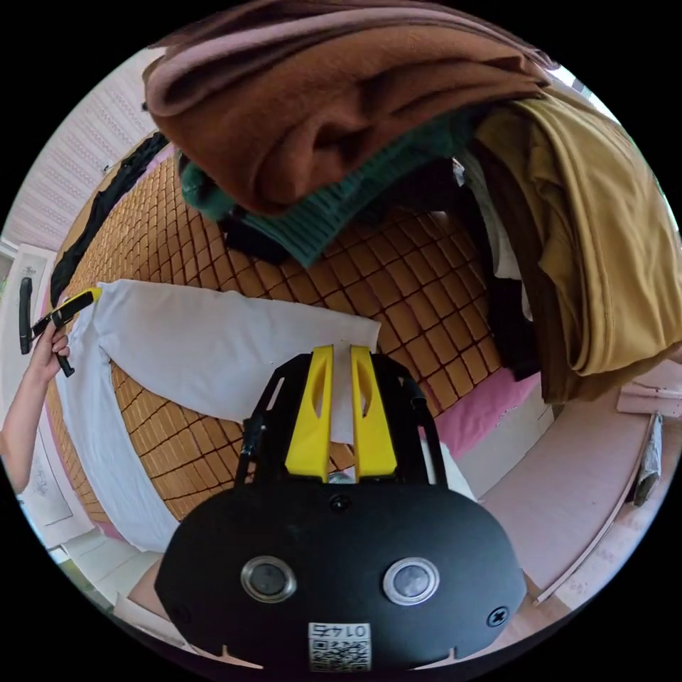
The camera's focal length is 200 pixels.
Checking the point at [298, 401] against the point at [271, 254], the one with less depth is the point at [298, 401].
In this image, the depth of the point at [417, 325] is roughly 7.4 inches.
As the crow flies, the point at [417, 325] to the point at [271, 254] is 6.5 inches.
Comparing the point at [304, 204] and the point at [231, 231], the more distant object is the point at [231, 231].
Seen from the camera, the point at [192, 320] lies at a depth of 7.6 inches.
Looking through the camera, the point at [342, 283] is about 7.6 inches away.
